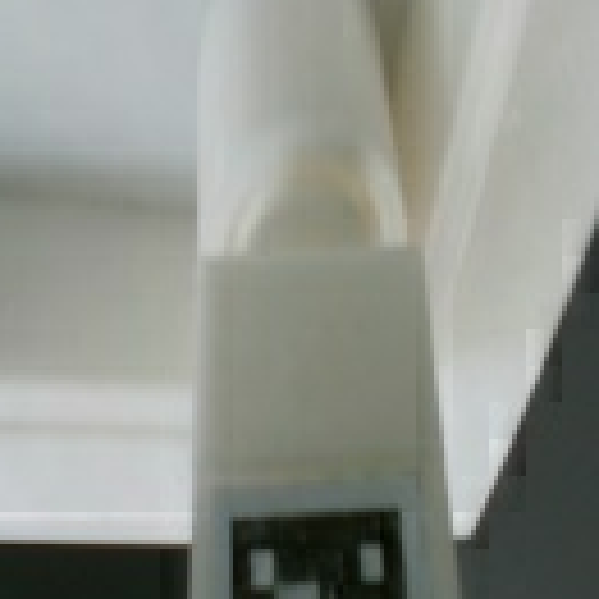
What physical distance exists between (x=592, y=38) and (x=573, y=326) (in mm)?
77

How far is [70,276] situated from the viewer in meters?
0.131

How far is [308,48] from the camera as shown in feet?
0.364

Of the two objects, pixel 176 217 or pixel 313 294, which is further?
pixel 176 217

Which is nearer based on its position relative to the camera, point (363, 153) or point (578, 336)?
point (363, 153)

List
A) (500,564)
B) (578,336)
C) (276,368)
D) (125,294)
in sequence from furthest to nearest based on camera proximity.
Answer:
(500,564), (578,336), (125,294), (276,368)

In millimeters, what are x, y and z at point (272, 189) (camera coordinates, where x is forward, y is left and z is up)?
(105, 4, 9)

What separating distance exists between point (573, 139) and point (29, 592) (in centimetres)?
15.8

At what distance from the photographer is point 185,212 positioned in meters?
0.141

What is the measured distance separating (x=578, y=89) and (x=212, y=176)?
53 millimetres

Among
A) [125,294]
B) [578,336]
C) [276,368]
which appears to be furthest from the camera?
[578,336]

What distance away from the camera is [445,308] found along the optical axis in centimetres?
12.2

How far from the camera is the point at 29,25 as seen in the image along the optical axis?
0.397ft

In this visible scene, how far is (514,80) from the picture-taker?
103 millimetres

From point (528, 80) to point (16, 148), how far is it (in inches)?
3.47

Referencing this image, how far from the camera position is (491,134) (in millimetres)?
107

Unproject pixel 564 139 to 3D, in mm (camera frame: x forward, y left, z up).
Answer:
(109, -39, 13)

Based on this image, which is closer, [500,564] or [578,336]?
[578,336]

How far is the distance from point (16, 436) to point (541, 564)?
155 mm

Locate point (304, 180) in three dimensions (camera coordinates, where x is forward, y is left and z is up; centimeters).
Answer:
(10.5, -0.1, 1.0)

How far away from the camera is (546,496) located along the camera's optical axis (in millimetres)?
201

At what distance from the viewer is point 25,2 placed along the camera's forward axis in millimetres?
119
